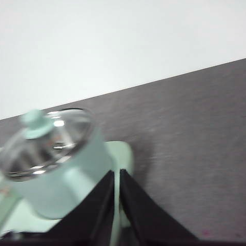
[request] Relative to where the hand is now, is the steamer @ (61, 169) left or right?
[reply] Left.
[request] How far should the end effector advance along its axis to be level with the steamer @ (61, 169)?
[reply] 143 millimetres.
